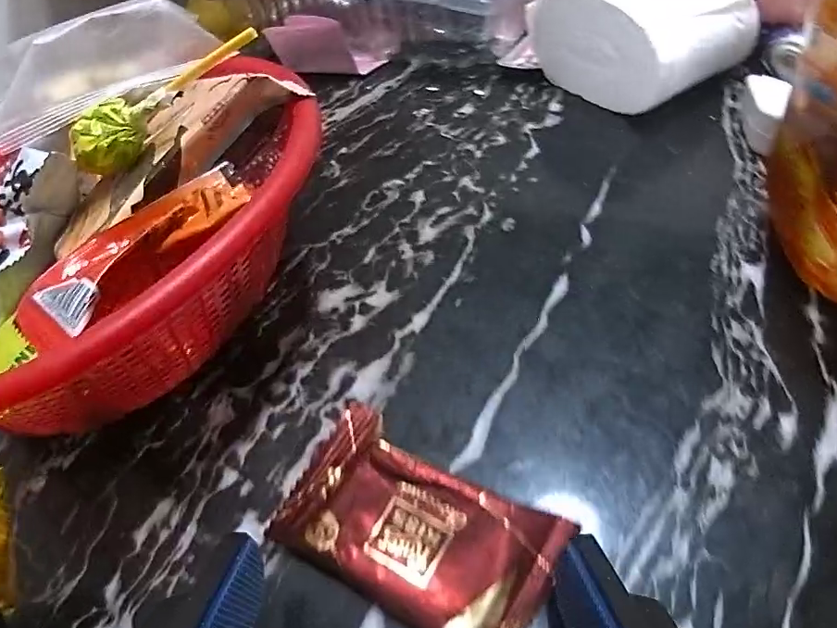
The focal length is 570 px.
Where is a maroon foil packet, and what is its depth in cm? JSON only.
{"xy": [449, 556], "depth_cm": 12.7}
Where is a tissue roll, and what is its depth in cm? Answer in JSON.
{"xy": [634, 38], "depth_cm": 20.4}
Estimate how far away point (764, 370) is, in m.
0.156
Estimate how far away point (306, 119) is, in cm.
14.9
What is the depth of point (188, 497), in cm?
15.1
